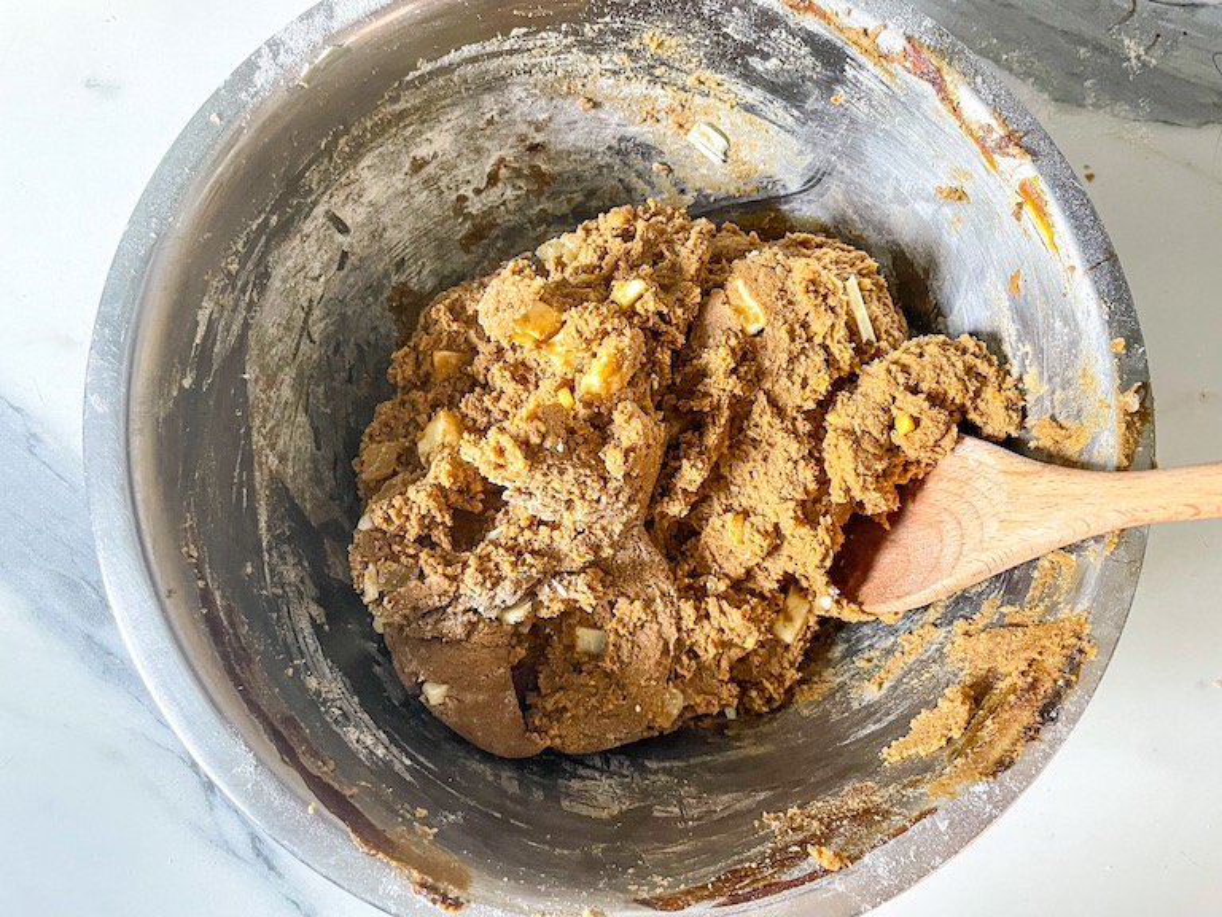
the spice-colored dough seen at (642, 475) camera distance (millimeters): 317
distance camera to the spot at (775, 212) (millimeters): 362
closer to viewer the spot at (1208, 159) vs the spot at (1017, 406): spot at (1017, 406)
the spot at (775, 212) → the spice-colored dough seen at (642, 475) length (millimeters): 92
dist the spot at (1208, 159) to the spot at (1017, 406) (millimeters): 118
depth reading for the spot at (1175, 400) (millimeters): 381
